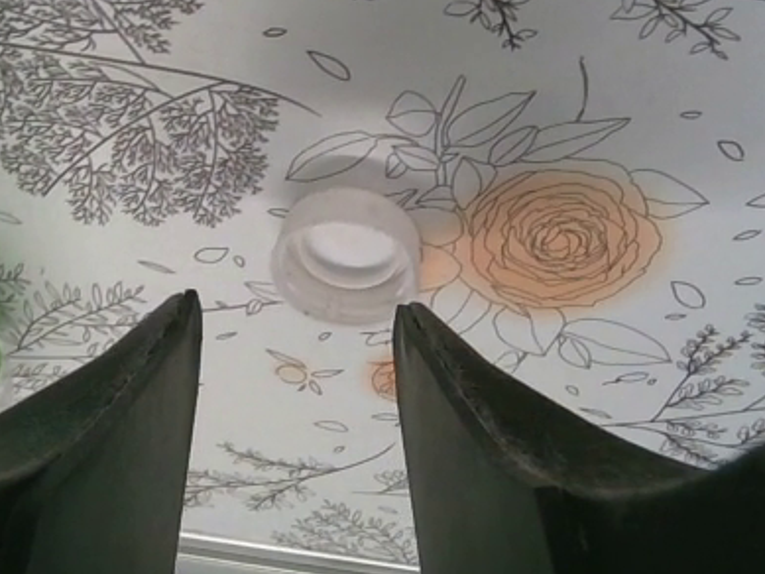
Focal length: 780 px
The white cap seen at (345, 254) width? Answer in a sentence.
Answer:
My estimate is 0.032 metres.
